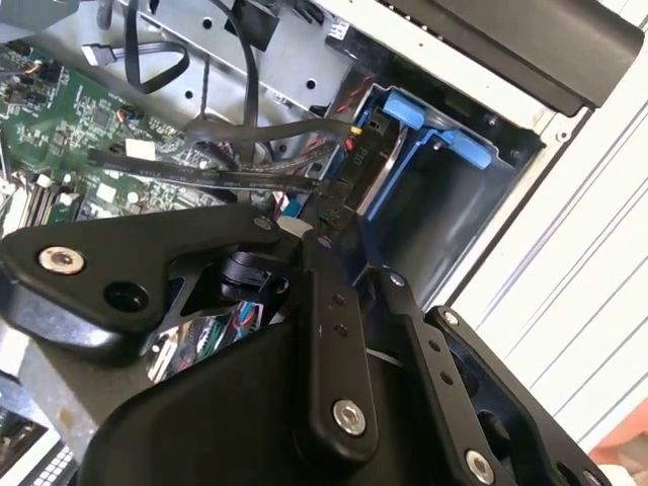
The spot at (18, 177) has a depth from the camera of 0.315 meters.
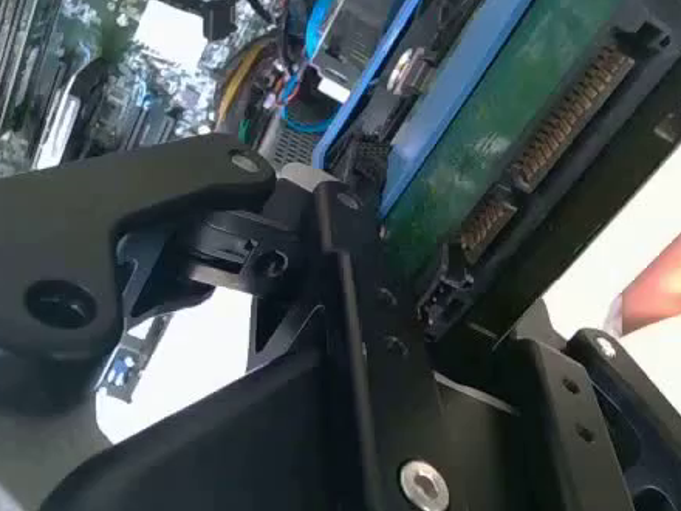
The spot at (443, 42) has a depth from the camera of 0.143 meters.
